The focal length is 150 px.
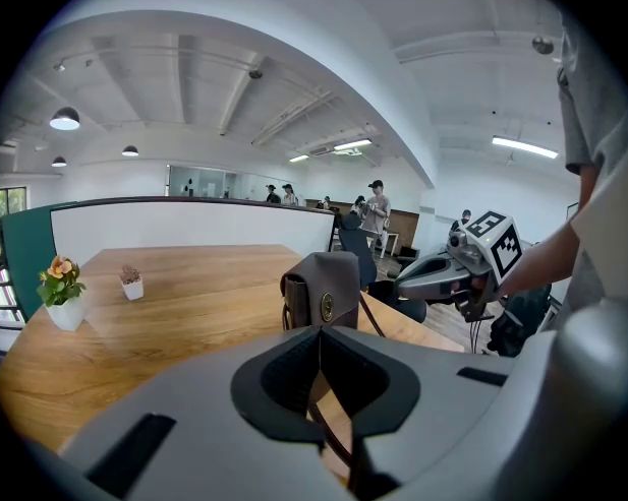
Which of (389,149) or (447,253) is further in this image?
(389,149)

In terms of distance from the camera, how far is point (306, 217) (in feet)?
3.481

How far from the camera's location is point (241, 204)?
2.526ft

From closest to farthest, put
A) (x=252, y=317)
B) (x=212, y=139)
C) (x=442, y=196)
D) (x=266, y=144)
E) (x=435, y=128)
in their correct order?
(x=252, y=317) → (x=435, y=128) → (x=442, y=196) → (x=212, y=139) → (x=266, y=144)

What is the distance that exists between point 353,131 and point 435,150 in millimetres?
2109

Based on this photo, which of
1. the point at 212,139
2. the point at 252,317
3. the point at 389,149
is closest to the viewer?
the point at 252,317

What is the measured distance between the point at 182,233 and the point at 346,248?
996 millimetres

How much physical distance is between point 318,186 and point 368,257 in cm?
533.0

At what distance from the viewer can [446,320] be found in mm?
1525

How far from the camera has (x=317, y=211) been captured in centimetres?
109.9

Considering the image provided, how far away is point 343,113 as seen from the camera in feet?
8.841

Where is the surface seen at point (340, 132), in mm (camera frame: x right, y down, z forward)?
(748, -3403, 3724)

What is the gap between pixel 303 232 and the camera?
42.85 inches

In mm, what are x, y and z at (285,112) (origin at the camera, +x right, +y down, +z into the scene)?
(-742, -3513, 3068)

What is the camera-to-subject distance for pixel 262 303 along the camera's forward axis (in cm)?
38.4

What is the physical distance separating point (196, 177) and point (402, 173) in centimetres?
732.5

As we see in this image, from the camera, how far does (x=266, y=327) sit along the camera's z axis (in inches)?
12.03

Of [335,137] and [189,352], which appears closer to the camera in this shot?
[189,352]

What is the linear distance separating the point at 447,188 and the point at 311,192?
4740 millimetres

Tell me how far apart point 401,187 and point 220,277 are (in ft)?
15.714

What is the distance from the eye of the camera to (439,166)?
2857 mm

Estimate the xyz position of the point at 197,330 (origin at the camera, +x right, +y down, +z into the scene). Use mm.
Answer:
(-232, 162, 247)

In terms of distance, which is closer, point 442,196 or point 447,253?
point 447,253
